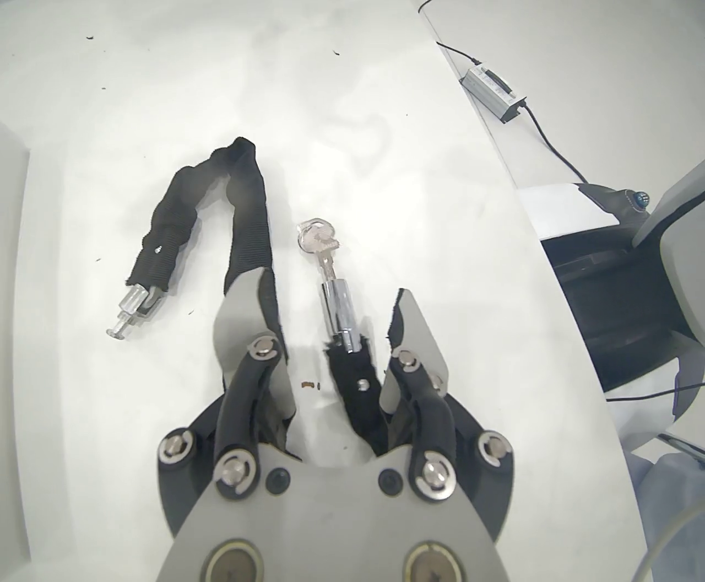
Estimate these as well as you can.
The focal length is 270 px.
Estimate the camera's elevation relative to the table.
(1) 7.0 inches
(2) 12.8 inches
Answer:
(1)
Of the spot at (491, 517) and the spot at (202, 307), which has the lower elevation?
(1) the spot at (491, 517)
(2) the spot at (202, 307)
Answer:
(2)
